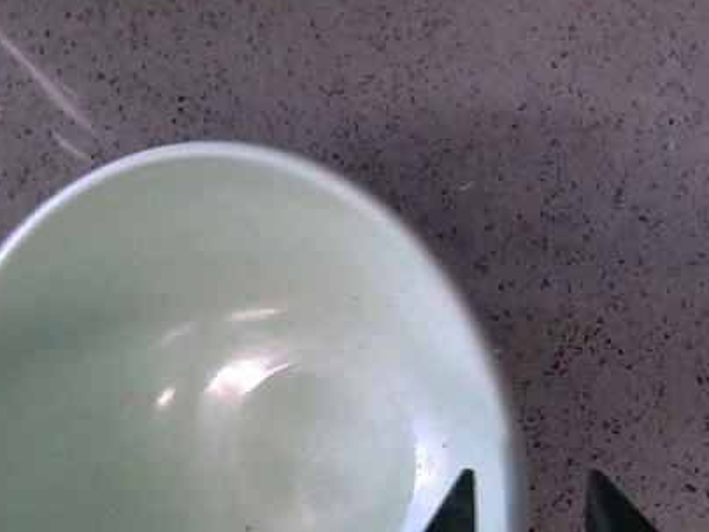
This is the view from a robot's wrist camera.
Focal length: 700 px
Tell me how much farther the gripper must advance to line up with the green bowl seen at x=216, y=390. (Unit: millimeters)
78 millimetres

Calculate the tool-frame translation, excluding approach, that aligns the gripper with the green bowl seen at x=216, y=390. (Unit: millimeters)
left: 73 millimetres; down: 38 millimetres

